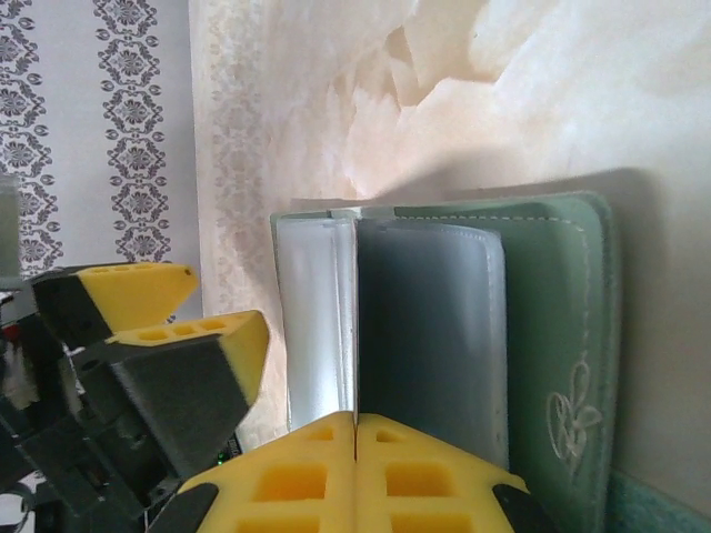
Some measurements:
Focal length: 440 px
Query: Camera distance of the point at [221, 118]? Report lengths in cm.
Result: roughly 35.8cm
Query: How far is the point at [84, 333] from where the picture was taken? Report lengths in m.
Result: roughly 0.245m
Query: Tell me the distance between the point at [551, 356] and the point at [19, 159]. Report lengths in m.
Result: roughly 0.656m
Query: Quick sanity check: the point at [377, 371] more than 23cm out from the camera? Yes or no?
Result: no
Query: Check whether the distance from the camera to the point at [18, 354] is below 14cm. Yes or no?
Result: no
